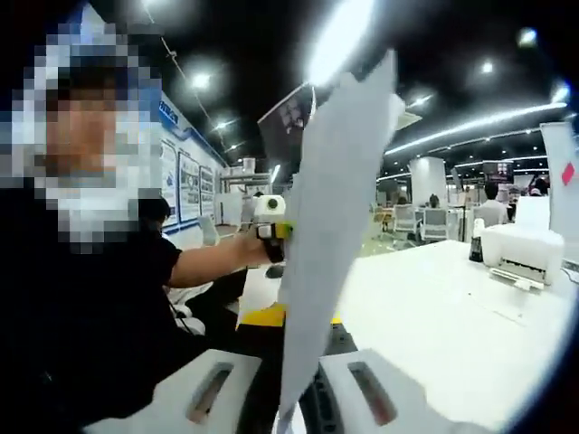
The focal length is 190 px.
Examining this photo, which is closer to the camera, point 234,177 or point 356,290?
point 356,290

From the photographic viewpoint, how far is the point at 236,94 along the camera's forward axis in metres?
2.51

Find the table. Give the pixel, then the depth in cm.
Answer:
[434,317], 28.7 cm

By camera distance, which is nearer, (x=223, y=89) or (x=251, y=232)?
(x=251, y=232)

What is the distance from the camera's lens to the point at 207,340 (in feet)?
1.55

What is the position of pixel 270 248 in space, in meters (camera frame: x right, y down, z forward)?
(-0.043, 0.063, 0.418)

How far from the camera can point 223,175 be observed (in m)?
4.90

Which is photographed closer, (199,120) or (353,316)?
(353,316)

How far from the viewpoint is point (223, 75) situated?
1.99m

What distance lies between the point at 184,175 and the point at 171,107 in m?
1.13

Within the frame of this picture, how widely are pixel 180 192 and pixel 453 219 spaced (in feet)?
14.74

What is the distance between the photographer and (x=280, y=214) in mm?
408

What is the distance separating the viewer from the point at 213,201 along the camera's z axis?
4.35m

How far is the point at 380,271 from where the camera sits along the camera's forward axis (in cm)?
61.7

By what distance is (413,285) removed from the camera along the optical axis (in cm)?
46.5

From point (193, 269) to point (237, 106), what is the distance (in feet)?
10.85

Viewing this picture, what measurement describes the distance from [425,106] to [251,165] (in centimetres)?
438.3

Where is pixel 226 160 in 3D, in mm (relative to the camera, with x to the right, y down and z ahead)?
(-1825, -1698, 5073)

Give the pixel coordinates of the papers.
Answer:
(330, 235)
